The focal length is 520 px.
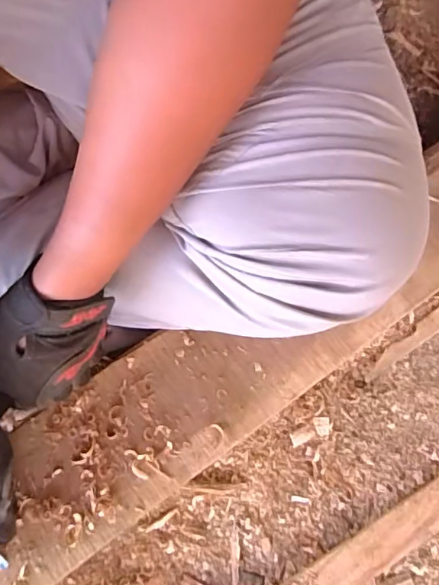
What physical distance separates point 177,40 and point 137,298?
18.4 cm

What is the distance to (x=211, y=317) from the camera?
0.39 meters

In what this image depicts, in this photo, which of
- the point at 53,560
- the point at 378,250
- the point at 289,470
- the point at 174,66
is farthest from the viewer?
the point at 289,470

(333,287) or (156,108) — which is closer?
(156,108)

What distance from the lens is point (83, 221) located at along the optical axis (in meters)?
0.34

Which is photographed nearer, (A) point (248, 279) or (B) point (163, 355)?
(A) point (248, 279)

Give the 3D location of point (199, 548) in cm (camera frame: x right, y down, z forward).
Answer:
(-1.9, 23.7, 47.6)

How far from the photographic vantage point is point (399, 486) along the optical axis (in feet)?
1.61

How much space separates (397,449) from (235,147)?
1.092ft

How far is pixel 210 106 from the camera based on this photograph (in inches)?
12.13

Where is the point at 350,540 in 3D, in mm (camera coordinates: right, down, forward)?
(117, 222, 468)

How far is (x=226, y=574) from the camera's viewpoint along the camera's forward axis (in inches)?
18.49

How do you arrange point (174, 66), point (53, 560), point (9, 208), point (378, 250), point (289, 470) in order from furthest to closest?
point (289, 470) → point (9, 208) → point (53, 560) → point (378, 250) → point (174, 66)

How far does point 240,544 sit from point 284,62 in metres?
0.40

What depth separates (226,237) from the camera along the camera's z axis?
13.82 inches

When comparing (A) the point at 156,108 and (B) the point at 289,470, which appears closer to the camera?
(A) the point at 156,108

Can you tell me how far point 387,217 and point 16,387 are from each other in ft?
0.93

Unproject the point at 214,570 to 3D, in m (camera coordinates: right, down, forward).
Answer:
(-0.005, 0.254, 0.471)

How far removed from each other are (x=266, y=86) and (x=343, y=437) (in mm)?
333

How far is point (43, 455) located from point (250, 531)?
202mm

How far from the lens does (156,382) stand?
0.44 m

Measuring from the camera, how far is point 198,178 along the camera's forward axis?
13.84 inches

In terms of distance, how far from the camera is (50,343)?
365 millimetres
